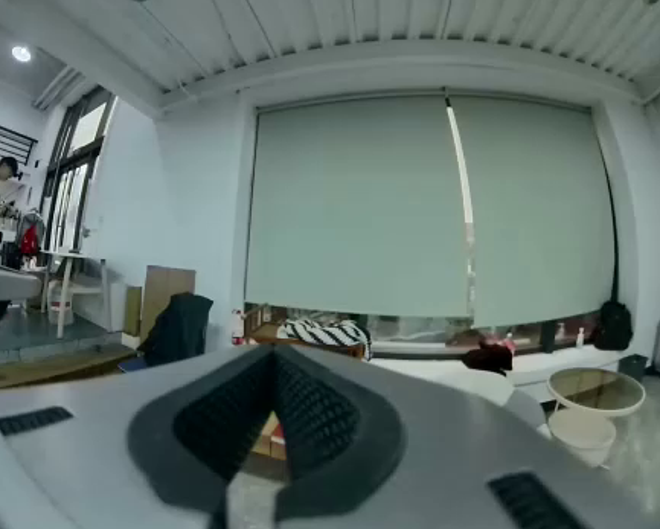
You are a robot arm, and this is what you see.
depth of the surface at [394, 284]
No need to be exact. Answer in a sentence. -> The surface at [394, 284] sits 1.7 metres from the camera.
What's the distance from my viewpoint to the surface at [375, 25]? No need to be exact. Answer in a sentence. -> In this image, the depth of the surface at [375, 25] is roughly 1.2 metres.
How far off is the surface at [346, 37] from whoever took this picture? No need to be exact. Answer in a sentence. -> From the lens, the surface at [346, 37] is about 1.4 metres away.
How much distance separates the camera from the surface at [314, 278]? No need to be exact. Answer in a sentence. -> Seen from the camera, the surface at [314, 278] lies at a depth of 1.8 metres.
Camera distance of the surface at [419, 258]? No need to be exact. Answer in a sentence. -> In camera coordinates, the surface at [419, 258] has a depth of 1.7 metres.
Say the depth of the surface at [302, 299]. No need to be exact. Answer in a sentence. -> The camera is separated from the surface at [302, 299] by 1.8 metres.
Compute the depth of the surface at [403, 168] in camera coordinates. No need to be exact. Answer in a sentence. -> From the lens, the surface at [403, 168] is about 1.7 metres away.
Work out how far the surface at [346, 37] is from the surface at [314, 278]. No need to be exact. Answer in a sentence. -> The actual distance between the surface at [346, 37] and the surface at [314, 278] is close to 2.0 metres.
